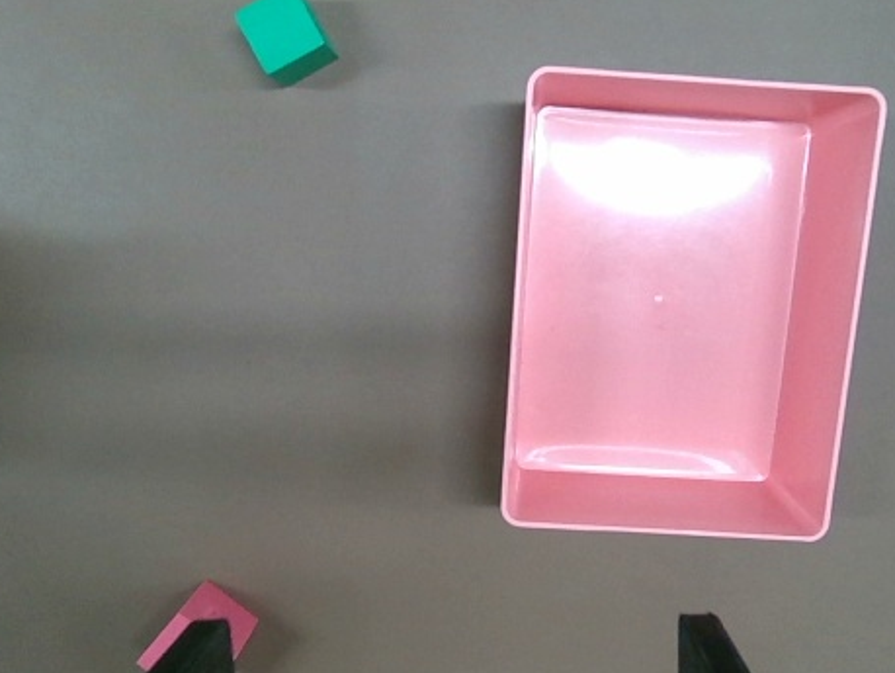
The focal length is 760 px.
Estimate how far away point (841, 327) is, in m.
0.549
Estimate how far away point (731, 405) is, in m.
0.641
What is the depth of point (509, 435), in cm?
54.7
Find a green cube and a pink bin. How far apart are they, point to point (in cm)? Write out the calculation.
Green cube: pixel (286, 30), depth ≈ 54.1 cm
Pink bin: pixel (847, 308), depth ≈ 54.1 cm
Difference across the image ≈ 45.0 cm
Depth difference = 54.1 - 54.1 = 0.0 cm
Distance = √(difference across the image² + depth difference²) = √(45.0² + 0.0²) = 45.0 cm
